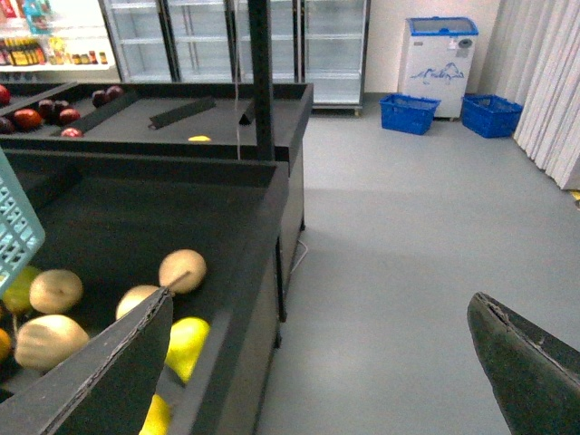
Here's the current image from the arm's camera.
Tell me whether pixel column 2, row 260 is closer to the camera than pixel column 259, row 65.
A: No
B: Yes
B
If you measured from the camera, would pixel column 256, row 64 or pixel column 512, row 322 be closer?
A: pixel column 512, row 322
B: pixel column 256, row 64
A
Is it pixel column 53, row 395 or pixel column 482, row 354 that's farther from the camera?
A: pixel column 53, row 395
B: pixel column 482, row 354
B
I'd like the distance from the camera to pixel column 118, row 376.
A: 0.126 m
B: 0.217 m
C: 0.073 m
C
